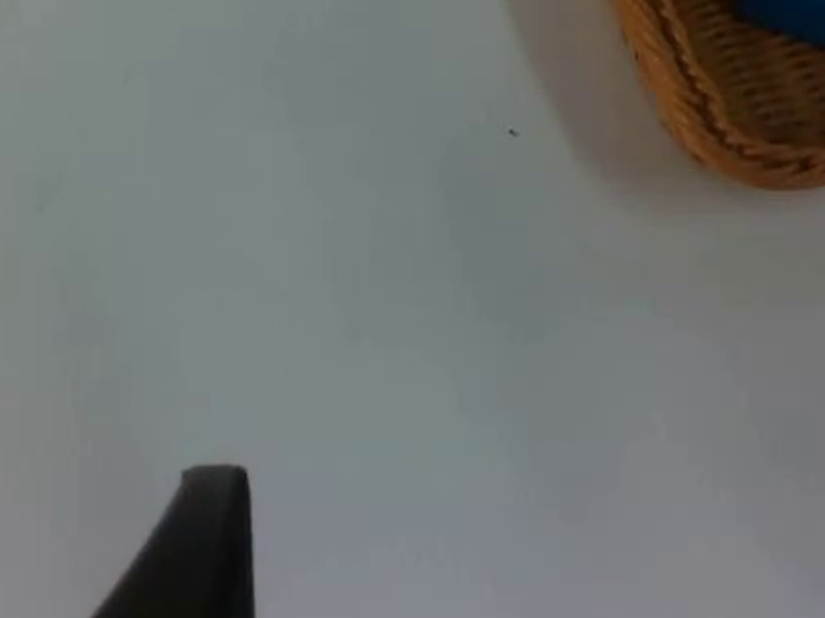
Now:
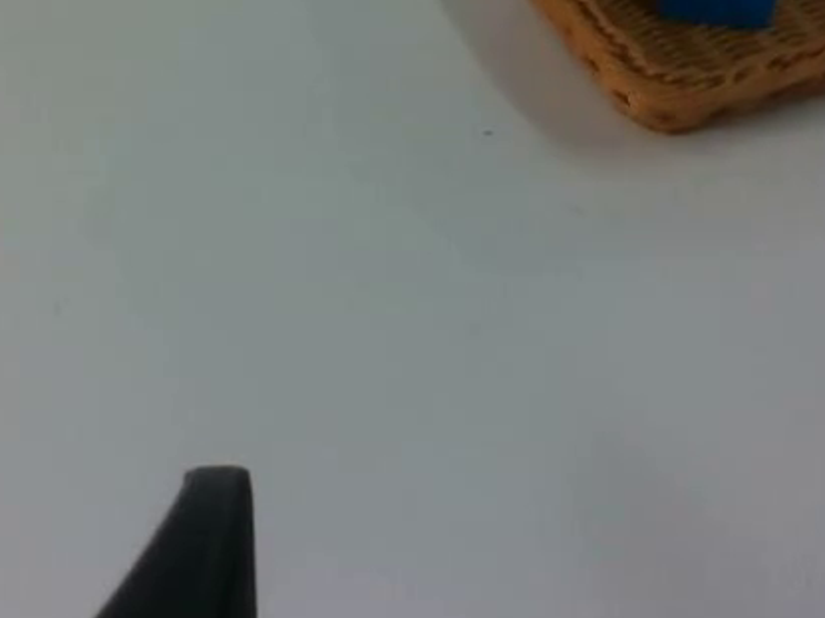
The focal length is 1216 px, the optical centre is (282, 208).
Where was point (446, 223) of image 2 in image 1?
[454, 256]
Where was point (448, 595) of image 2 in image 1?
out of view
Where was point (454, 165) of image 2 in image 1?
[471, 176]
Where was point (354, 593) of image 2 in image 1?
out of view
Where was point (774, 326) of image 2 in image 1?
[797, 449]
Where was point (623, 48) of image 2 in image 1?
[703, 98]
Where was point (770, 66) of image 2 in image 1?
out of view
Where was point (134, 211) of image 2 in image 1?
[88, 183]
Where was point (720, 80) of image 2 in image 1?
[810, 163]
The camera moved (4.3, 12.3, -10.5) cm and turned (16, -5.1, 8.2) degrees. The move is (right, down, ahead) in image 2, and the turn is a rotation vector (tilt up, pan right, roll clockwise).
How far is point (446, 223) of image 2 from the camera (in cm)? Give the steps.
In image 1: (454, 256)
Lens distortion: small
Corrected for the turn = (454, 256) rotated by (-16, 5.1, -8.2) degrees = (609, 577)
Shift in y = 577 - 223 = 354 px
Pixels from centre = 577 - 208 = 369 px
Depth = (focal length * move down - pixels from centre * move ahead) / shift = (1216 * 12.3 - 369 * (-10.5)) / 354 = (14956.8 - (-3874.5)) / 354 = 18831.3 / 354 = 53.2 cm
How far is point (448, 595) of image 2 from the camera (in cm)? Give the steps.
In image 1: out of view, so can't triangulate
Estimated depth ≈ 41.7 cm
